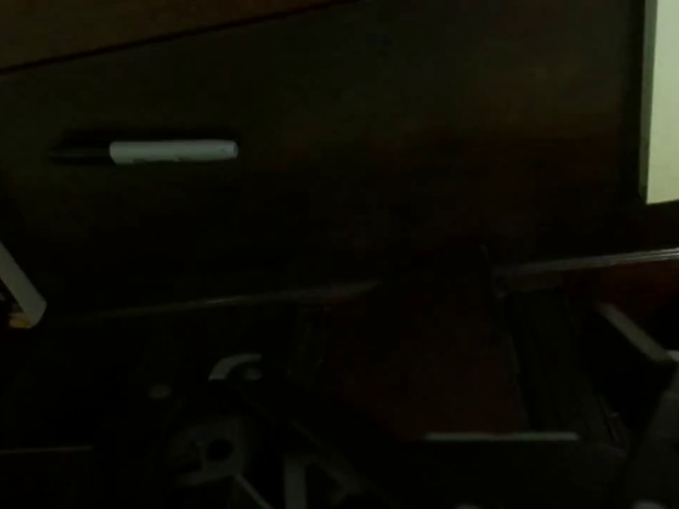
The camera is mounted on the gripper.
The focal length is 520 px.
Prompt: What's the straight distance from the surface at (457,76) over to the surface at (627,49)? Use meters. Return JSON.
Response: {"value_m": 0.102}

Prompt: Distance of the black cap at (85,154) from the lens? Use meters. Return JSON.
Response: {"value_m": 0.373}

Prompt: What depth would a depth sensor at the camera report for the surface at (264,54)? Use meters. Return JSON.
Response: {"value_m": 0.336}

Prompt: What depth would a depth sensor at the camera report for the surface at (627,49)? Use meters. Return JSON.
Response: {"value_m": 0.315}

